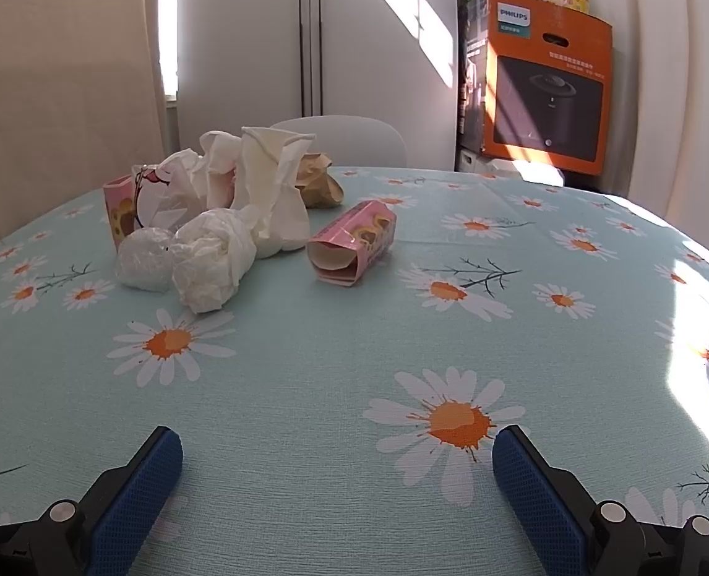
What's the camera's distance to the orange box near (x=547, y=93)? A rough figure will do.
Approx. 909mm
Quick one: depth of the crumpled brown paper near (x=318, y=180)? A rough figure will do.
Approx. 329mm
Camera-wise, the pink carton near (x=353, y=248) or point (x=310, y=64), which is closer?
The pink carton near (x=353, y=248)
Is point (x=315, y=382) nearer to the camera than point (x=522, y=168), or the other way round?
Point (x=315, y=382)
